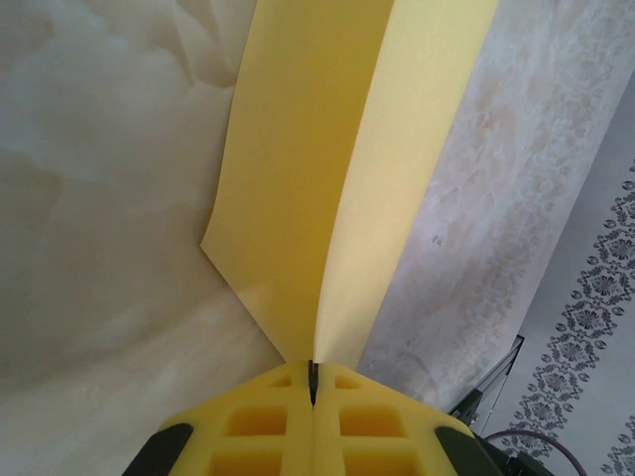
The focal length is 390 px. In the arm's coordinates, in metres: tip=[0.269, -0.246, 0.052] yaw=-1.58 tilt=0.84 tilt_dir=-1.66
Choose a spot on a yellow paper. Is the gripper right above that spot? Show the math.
Yellow paper: pixel (317, 178)
Going straight down, the gripper lands at: (218, 312)
Offset right in the image ≈ 0.009 m
Offset up in the image ≈ 0.047 m
Image right, in the arm's axes = (cos(yaw), sin(yaw)) = (cos(-1.58), sin(-1.58)) = (-0.009, -1.000)
Image up, in the arm's axes = (-sin(yaw), cos(yaw)) = (1.000, -0.009)
Move = offset right × image right + offset up × image up = 0.009 × (-0.009, -1.000) + 0.047 × (1.000, -0.009) = (0.047, -0.009) m
Goal = tip + move = (0.269, -0.246) + (0.047, -0.009) = (0.316, -0.255) m
Length of the move = √(0.047² + (-0.009)²) = 0.048 m
Lined up (within 0.02 m)? 0.048 ≥ 0.02, so no
